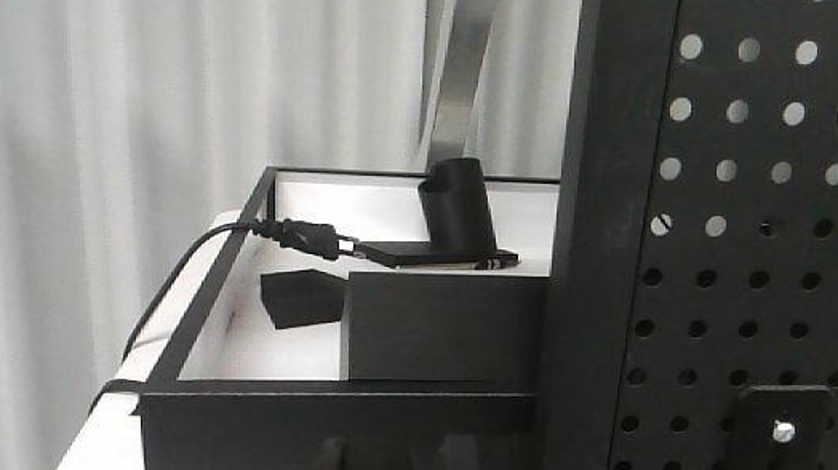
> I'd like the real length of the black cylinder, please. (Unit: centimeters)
7.5 cm
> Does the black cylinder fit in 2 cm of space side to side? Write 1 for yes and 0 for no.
0
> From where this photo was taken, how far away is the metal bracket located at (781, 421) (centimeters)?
24.2 cm
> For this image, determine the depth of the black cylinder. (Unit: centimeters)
60.0 cm
